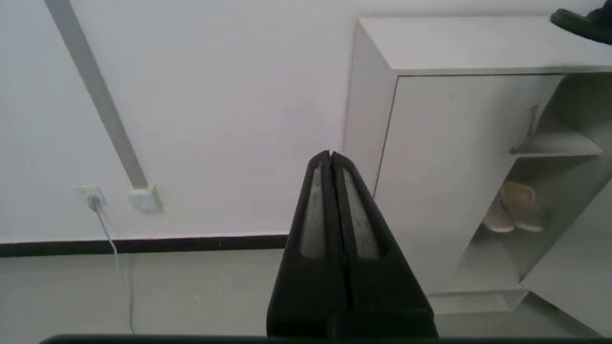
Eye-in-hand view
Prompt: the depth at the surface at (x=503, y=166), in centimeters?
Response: 62.3 centimeters

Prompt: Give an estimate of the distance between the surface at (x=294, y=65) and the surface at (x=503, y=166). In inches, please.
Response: 20.5 inches

